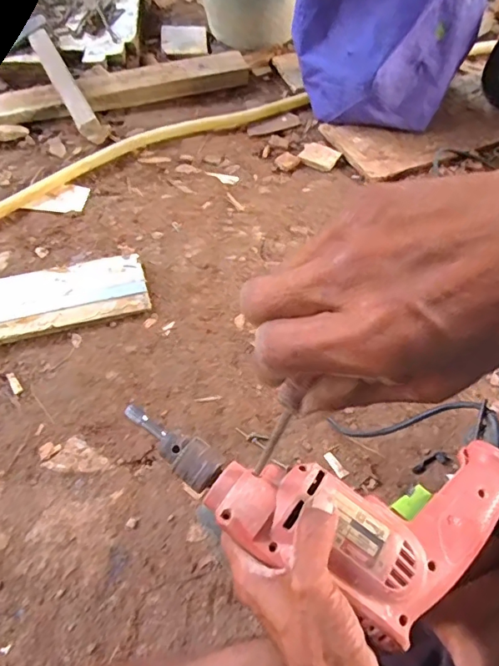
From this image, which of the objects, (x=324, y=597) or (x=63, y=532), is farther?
(x=63, y=532)

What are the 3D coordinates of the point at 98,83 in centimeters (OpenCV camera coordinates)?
(-27.4, -45.5, 89.7)

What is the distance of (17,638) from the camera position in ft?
1.528

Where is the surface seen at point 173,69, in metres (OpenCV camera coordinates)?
(-0.143, -0.493, 0.923)

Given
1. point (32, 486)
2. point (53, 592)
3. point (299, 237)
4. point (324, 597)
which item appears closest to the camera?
point (324, 597)

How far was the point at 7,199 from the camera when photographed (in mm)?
767

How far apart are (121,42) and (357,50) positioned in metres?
0.465

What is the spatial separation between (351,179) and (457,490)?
1.948 ft

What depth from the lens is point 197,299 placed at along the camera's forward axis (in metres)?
0.669

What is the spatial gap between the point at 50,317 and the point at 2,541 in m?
0.266

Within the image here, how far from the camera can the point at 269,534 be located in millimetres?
343

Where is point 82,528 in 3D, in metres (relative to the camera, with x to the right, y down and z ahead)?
(-0.172, 0.202, 0.508)

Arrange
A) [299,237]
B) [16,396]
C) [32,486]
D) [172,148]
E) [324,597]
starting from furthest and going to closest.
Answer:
[172,148]
[299,237]
[16,396]
[32,486]
[324,597]

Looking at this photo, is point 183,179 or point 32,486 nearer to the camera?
point 32,486

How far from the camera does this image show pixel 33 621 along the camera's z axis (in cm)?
47.2

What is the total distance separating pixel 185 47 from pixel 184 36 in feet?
0.157

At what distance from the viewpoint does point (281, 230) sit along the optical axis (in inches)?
29.73

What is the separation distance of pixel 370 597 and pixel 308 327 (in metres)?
0.239

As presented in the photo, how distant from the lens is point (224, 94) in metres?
0.968

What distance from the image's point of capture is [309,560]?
0.298 meters

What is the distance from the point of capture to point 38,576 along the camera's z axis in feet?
1.603

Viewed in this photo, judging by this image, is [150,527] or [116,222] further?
[116,222]

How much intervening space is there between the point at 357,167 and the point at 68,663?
0.782 m
